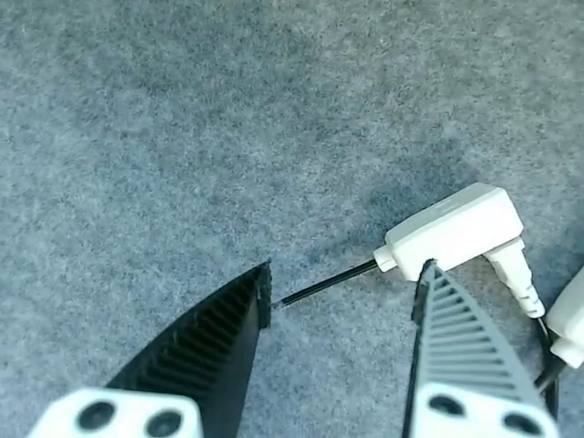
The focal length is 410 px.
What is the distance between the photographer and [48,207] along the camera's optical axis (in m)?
0.22

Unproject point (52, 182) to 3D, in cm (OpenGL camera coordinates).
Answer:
(-12.8, 2.0, -22.3)

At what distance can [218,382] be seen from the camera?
0.09 metres

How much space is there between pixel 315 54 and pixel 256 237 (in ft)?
0.31

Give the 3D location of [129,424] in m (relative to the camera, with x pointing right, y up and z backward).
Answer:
(-0.028, -0.035, -0.071)

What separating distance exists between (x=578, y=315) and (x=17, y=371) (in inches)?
11.01

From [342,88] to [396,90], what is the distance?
0.084ft

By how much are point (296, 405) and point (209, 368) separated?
0.13 m

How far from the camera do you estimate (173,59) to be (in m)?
0.21

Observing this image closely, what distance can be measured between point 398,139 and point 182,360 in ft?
0.49

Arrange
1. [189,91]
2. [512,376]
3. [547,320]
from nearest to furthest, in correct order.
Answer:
[512,376], [547,320], [189,91]

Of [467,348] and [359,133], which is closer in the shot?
[467,348]

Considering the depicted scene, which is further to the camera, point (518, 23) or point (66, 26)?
point (66, 26)

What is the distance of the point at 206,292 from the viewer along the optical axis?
212 millimetres

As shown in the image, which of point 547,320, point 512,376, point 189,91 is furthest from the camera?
point 189,91

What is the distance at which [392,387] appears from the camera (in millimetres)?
199

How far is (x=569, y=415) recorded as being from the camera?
188 mm

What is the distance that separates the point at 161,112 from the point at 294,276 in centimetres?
10.9

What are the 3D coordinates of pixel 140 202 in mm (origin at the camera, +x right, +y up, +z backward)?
(-78, 10, -216)

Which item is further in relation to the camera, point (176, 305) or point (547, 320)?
point (176, 305)

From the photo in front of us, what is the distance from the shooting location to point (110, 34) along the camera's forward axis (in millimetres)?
218

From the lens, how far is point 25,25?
225mm

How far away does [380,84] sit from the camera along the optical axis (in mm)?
199
